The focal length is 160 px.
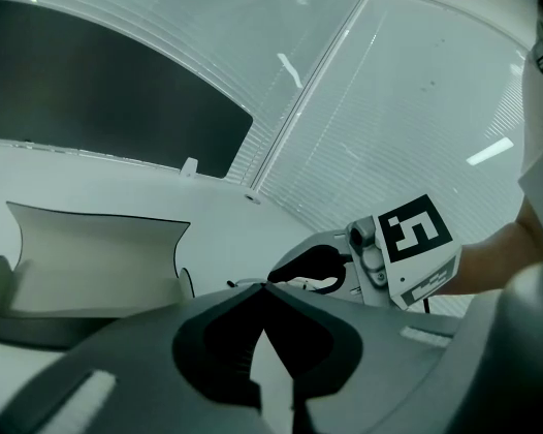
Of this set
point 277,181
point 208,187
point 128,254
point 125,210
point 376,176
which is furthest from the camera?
point 277,181

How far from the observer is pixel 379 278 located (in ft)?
0.380

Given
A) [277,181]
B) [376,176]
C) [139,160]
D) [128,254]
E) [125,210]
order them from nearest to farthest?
1. [128,254]
2. [125,210]
3. [139,160]
4. [376,176]
5. [277,181]

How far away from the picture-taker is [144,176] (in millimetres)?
256

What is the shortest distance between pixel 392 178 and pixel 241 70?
58.3cm

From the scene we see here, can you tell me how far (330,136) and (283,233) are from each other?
416 millimetres

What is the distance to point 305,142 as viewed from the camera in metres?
0.577

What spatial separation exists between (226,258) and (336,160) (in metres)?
0.515

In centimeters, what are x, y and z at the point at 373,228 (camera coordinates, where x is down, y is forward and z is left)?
(1.2, 13.1, -9.4)

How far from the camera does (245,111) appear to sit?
409 millimetres

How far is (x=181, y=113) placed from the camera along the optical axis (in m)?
0.281

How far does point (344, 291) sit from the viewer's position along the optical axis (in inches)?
5.20

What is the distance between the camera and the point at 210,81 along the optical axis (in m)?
0.290

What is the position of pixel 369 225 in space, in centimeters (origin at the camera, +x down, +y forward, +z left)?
(0.9, 13.5, -9.2)

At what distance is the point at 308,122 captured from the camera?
1.860 ft

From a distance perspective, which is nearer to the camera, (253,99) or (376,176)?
(253,99)

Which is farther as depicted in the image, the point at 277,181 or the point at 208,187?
the point at 277,181

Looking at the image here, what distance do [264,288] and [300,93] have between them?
71.1 centimetres

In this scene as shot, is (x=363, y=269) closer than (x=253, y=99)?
Yes

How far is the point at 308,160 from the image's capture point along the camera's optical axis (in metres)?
0.577

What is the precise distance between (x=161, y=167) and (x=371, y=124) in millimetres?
696

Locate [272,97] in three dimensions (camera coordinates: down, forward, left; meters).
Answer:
(-0.410, 0.454, -0.006)

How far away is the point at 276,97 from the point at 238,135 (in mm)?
205
